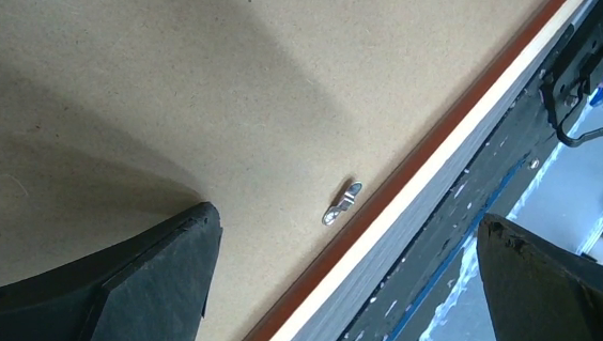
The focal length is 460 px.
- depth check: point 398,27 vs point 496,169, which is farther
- point 496,169
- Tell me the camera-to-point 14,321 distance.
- 0.066 m
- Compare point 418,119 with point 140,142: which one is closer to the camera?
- point 140,142
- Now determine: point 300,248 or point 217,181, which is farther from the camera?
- point 300,248
